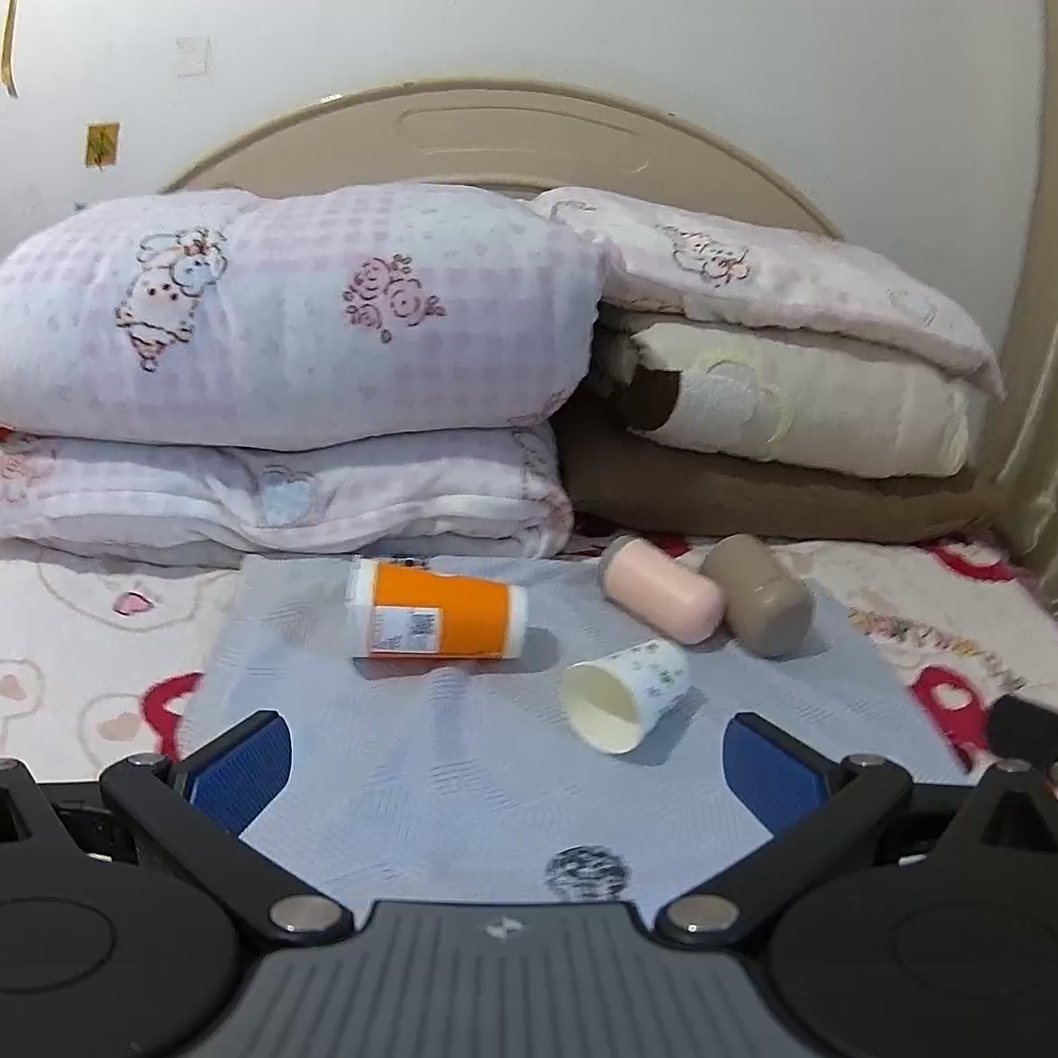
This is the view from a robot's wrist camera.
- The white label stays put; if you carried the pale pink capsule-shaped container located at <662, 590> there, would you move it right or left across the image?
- left
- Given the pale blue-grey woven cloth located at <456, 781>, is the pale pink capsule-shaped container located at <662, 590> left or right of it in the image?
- right
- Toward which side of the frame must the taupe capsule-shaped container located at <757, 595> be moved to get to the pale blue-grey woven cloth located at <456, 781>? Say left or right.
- left
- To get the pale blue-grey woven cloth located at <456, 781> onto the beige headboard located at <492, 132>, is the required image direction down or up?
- up
